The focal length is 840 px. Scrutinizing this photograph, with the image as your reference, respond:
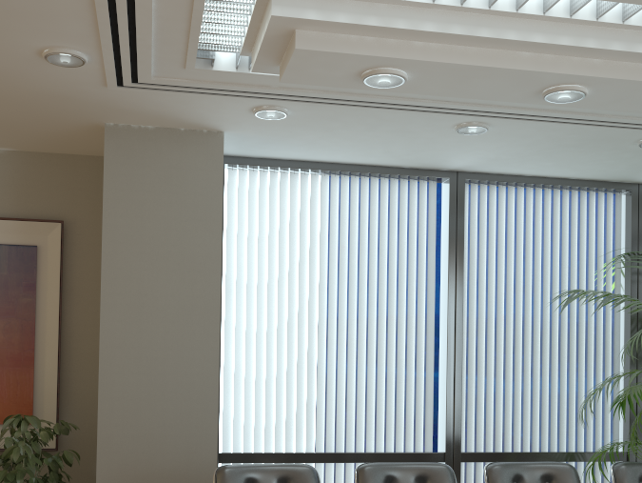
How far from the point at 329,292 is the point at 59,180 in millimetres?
2245

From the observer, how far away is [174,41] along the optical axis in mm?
4296

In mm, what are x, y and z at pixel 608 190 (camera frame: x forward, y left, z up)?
(7186, -2419, 424)

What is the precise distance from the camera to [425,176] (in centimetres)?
683

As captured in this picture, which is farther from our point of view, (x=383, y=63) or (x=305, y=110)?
(x=305, y=110)

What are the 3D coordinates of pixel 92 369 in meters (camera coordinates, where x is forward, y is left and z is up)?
(6.36, 1.75, -0.97)

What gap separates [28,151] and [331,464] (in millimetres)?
3345

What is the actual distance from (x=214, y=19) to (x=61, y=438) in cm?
362

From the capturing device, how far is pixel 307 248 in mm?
6675

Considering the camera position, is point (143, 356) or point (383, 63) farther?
point (143, 356)

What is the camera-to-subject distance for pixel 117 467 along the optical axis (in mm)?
5406

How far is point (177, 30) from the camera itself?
13.7 feet

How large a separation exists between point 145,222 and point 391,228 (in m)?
2.08

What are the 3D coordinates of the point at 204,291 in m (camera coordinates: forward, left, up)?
(5.69, 0.79, -0.34)

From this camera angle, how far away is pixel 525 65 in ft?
13.4

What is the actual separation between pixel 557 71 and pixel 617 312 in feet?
11.9

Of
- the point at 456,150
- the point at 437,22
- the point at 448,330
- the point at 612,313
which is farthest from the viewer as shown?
the point at 612,313

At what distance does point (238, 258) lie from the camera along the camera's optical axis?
6.53 meters

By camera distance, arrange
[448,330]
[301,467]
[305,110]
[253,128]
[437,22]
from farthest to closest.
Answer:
[448,330], [253,128], [305,110], [301,467], [437,22]

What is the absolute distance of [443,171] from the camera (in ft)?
22.5

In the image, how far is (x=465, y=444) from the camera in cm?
674

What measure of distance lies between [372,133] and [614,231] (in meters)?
2.67

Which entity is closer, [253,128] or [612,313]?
[253,128]
